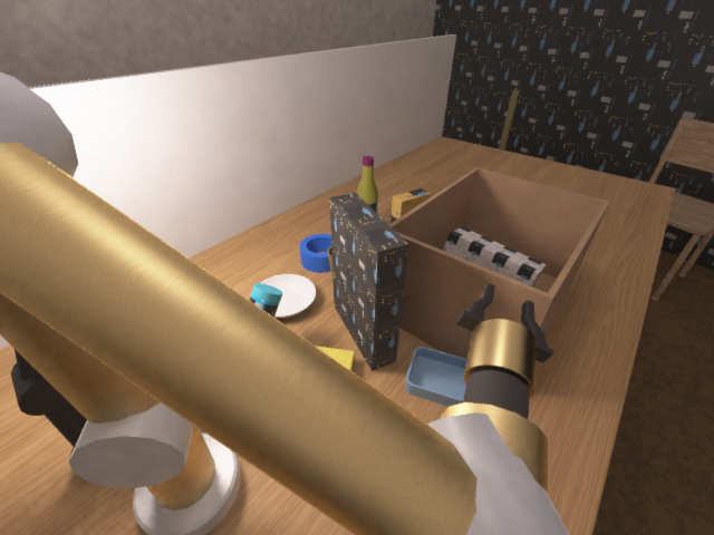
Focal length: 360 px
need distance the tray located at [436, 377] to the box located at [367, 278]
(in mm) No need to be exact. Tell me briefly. Close to 242 millimetres.
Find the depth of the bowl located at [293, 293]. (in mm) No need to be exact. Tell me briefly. The camera is 846 millimetres from the bowl located at [293, 293].
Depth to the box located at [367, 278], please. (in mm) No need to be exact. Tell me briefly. Its depth is about 576 millimetres.
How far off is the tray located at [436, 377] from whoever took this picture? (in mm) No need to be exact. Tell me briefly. Looks like 663 millimetres.
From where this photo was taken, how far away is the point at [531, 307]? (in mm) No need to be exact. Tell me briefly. Its depth is about 369 millimetres.
